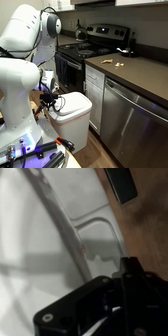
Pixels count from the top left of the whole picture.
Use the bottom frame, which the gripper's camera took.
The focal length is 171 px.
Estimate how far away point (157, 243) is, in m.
0.841
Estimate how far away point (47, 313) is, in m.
0.089
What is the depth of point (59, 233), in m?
0.154
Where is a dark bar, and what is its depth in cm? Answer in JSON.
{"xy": [122, 186], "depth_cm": 66.0}
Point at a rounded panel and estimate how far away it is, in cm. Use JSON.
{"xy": [98, 231], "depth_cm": 16.4}
